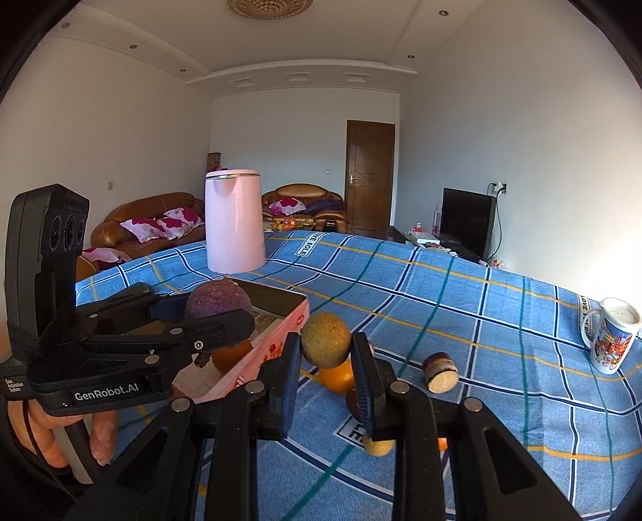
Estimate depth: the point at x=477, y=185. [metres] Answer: about 1.642 m
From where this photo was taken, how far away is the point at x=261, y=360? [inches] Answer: about 8.7 in
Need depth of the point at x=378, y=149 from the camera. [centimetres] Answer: about 398.6 cm
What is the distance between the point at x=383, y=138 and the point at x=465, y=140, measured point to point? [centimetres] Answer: about 253.6 cm
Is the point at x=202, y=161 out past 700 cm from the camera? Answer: no
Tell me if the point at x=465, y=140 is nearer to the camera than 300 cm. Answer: yes
